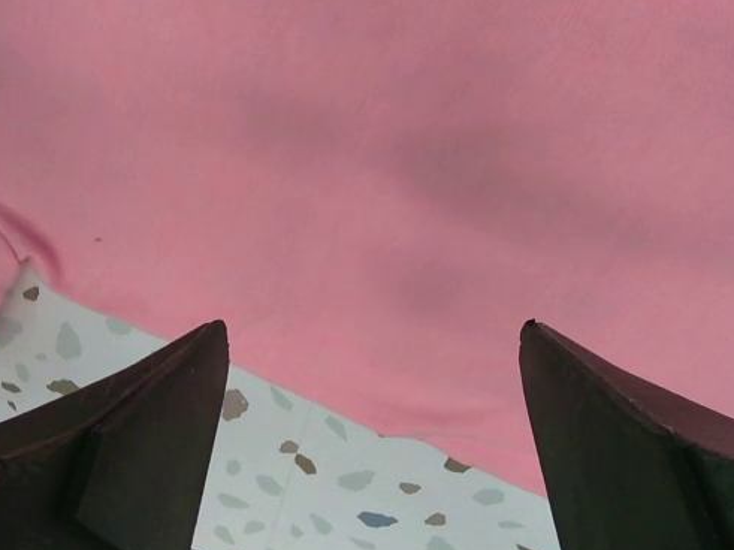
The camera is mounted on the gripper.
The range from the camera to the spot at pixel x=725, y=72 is 0.173 meters.
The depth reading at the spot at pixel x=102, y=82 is 0.209 meters.
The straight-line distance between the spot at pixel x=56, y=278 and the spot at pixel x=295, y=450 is 0.133 meters.
